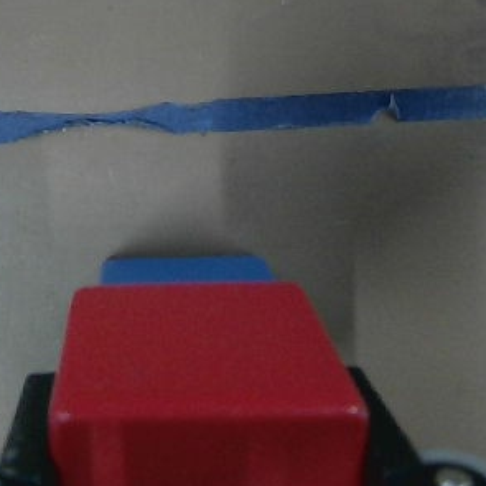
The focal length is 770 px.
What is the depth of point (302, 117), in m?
0.227
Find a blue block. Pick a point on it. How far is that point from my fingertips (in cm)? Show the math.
Where the fingertips would meet: at (193, 412), depth ~ 16.0 cm
Blue block: at (188, 269), depth ~ 22.2 cm
Ahead = object depth - fingertip depth = 22.2 - 16.0 = 6.2 cm
Right of the fingertips ~ 0.3 cm
Down from the fingertips ~ -1.9 cm
Distance = sqrt(ahead**2 + right**2 + down**2) = sqrt(6.2**2 + 0.3**2 + (-1.9)**2) = 6.5 cm
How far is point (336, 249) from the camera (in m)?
0.234
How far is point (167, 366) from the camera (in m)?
0.133
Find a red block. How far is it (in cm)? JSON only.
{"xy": [205, 376], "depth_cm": 12.9}
